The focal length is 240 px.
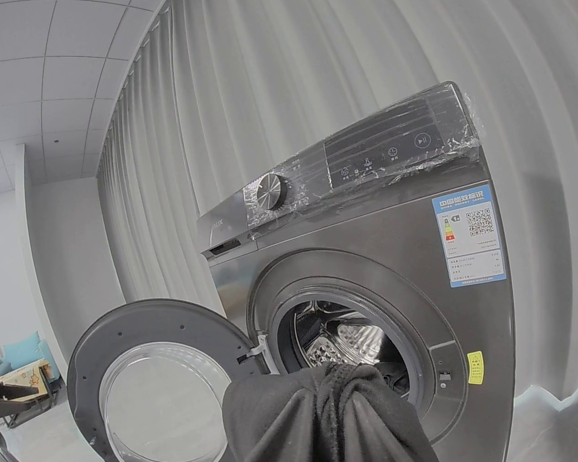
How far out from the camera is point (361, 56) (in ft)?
2.21

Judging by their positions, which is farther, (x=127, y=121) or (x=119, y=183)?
(x=119, y=183)

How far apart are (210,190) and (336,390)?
126.5 centimetres

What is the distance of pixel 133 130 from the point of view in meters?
2.02

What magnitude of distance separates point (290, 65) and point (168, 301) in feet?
3.07

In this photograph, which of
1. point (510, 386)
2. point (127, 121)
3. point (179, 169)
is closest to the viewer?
point (510, 386)

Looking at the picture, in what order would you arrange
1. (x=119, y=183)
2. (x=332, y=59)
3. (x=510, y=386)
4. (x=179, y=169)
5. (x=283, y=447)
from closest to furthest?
(x=283, y=447) < (x=510, y=386) < (x=332, y=59) < (x=179, y=169) < (x=119, y=183)

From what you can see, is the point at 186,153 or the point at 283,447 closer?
the point at 283,447

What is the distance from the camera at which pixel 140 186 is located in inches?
78.97

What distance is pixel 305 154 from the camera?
35.8cm

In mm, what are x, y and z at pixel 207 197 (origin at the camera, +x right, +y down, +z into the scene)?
(-432, -182, 1260)

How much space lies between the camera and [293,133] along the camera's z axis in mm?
929

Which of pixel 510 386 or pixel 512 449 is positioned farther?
pixel 512 449

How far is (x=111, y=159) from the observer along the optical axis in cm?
278.7

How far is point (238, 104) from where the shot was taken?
1.05m

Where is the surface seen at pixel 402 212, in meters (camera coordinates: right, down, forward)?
(0.136, -0.025, 0.271)

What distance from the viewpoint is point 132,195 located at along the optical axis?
2204 millimetres

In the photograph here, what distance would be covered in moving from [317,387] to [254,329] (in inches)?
19.10

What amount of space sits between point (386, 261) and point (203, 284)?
1.40m

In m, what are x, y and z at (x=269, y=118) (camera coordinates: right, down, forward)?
(-0.085, -0.459, 0.947)

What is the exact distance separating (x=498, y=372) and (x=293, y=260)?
35.7 centimetres

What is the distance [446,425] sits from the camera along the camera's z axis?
246 mm

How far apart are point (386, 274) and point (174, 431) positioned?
1.708 ft
